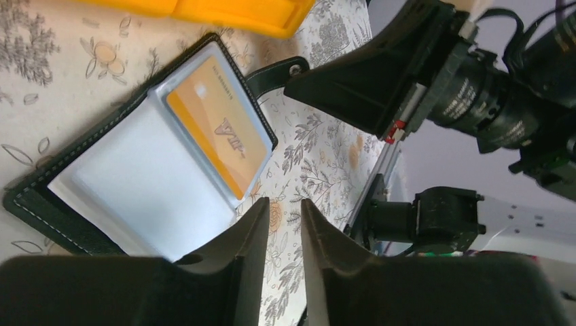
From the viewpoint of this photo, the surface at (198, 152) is 0.181 m away.
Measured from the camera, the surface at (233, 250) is 0.083 m away.
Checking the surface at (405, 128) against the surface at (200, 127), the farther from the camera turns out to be the surface at (405, 128).
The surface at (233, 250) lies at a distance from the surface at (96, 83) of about 0.117 m.
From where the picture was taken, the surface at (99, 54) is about 0.143 m away.
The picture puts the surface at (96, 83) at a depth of 0.141 m.
